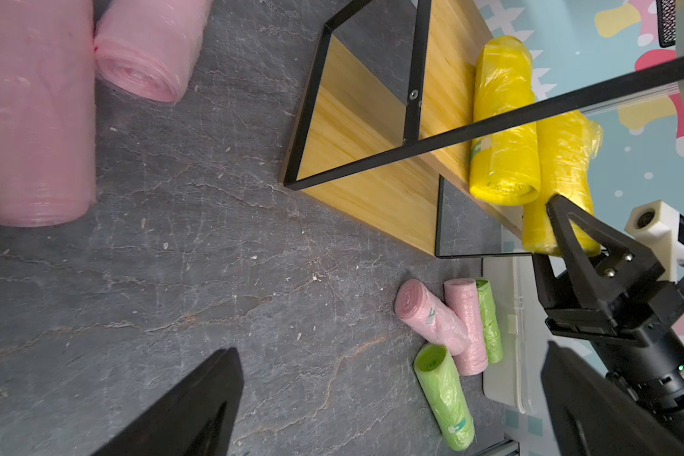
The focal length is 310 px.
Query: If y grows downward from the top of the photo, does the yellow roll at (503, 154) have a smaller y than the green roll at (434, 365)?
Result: Yes.
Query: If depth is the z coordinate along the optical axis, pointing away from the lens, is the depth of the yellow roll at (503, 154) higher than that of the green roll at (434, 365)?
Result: No.
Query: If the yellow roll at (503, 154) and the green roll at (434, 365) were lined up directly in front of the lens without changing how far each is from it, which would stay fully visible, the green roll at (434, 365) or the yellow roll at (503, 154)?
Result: The yellow roll.
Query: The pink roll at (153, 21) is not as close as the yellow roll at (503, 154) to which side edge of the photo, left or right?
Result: Right.
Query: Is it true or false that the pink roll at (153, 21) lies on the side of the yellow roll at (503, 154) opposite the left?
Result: False.
